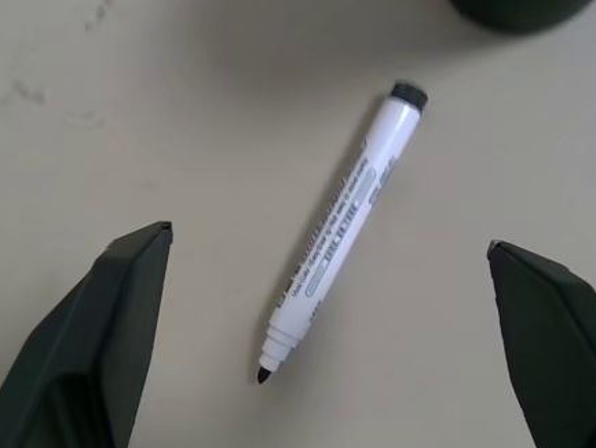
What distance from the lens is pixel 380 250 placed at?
192 mm

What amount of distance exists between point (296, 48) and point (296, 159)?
0.04 metres

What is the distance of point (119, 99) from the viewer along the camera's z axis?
0.21 meters

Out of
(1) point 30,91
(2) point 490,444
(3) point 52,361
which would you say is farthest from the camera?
(1) point 30,91

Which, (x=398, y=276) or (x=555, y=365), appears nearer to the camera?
(x=555, y=365)

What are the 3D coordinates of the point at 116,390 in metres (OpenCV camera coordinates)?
(-0.027, 0.025, 0.079)

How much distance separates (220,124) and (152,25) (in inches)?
2.08

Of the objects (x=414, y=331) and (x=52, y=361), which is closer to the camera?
(x=52, y=361)

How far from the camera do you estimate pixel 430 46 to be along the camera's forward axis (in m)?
0.20

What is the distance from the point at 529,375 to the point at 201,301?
126mm

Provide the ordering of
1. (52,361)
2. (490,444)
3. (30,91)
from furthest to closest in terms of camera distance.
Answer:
(30,91) > (490,444) > (52,361)

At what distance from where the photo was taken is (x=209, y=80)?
21.0cm

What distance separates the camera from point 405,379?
0.18m

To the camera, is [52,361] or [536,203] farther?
[536,203]

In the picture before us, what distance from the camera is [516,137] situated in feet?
0.62

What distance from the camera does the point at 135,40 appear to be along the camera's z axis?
0.22m

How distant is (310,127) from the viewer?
0.20 metres

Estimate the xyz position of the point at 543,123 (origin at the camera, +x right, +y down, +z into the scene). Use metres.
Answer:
(0.085, -0.035, 0.188)

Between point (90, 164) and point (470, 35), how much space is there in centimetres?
15.3

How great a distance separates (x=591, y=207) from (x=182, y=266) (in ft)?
0.47

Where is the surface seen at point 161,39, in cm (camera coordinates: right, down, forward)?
(-5.5, -7.5, 21.5)

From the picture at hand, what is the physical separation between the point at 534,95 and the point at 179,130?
131mm

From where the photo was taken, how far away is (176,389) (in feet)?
0.64
